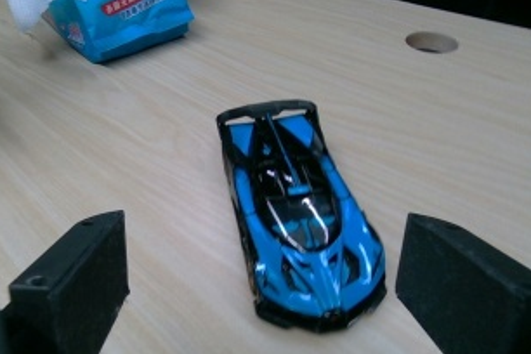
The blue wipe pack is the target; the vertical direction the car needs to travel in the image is up.
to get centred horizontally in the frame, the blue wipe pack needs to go right.
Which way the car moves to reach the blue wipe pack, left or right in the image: left.
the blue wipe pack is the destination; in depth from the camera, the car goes farther
